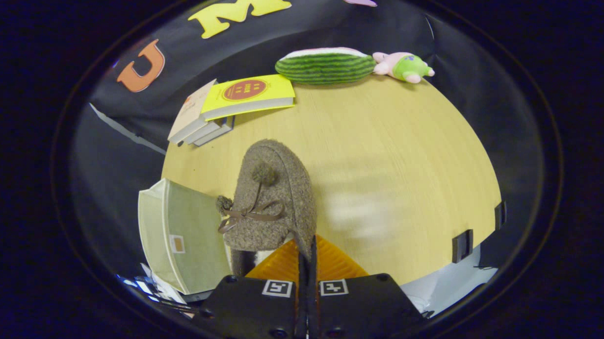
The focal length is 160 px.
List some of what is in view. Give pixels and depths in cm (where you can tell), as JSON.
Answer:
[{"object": "pink-green plush toy", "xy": [404, 66]}, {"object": "wooden table", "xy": [404, 142], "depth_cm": 30.1}, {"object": "watermelon plush", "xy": [325, 66], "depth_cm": 34.5}]

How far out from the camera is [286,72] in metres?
0.412

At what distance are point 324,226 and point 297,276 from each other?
0.706ft

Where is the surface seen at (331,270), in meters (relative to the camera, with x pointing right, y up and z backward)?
(0.019, -0.074, -0.083)

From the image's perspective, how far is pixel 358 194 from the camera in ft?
0.951

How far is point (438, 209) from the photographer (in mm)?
222

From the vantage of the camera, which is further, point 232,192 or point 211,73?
point 211,73

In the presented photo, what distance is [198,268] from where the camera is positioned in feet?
0.672

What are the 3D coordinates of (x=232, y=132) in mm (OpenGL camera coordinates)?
(-226, 142, -476)

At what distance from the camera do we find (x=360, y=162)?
314mm

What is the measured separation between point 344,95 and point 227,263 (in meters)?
0.597

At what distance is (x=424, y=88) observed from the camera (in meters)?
0.343

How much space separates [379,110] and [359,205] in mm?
278

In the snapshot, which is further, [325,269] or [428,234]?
[428,234]

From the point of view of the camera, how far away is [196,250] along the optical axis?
227 millimetres

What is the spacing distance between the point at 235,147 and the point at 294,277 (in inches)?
17.23

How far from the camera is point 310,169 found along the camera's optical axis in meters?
0.342
